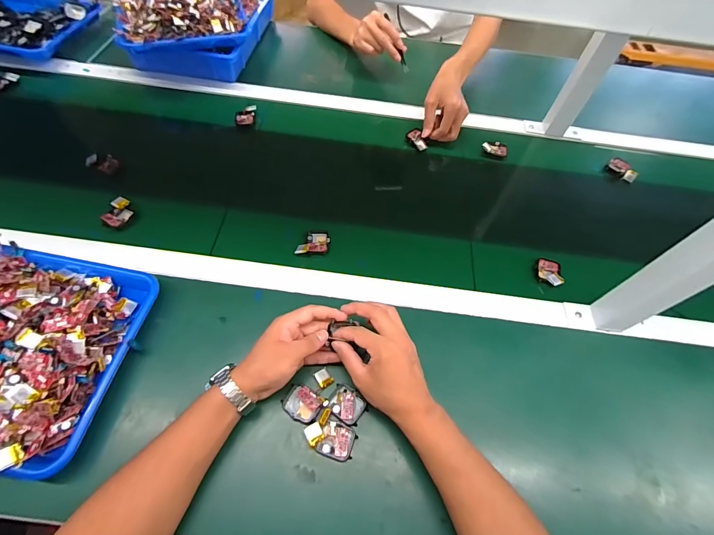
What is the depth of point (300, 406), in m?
0.438
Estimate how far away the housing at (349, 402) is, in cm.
45.0
